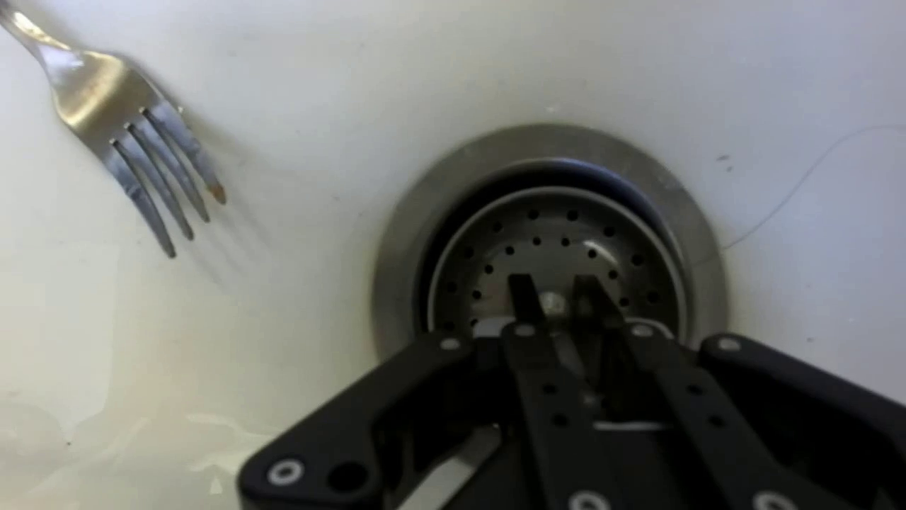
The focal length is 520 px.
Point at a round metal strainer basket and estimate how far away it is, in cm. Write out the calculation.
Position in the image: (555, 232)
Endpoints: (439, 259), (671, 260)
Span in pixels = sqrt((671 - 439)**2 + (260 - 259)**2) = 232 px
True span ~ 7.3 cm
Depth = focal length * true span / span in pixels = 520 * 7.3 / 232 = 16.4 cm
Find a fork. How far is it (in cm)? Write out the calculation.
Position in the image: (117, 112)
Endpoints: (77, 136), (149, 79)
Span in pixels = sqrt((149 - 77)**2 + (136 - 79)**2) = 92 px
True span ~ 2.7 cm
Depth = focal length * true span / span in pixels = 520 * 2.7 / 92 = 15.3 cm
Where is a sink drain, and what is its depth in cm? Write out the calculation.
Position in the image: (546, 202)
Endpoints: (382, 242), (712, 233)
Span in pixels = sqrt((712 - 382)**2 + (242 - 233)**2) = 330 px
True span ~ 10.3 cm
Depth = focal length * true span / span in pixels = 520 * 10.3 / 330 = 16.2 cm
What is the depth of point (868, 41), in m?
0.16
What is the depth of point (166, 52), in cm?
15.8
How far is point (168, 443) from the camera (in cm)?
15.3
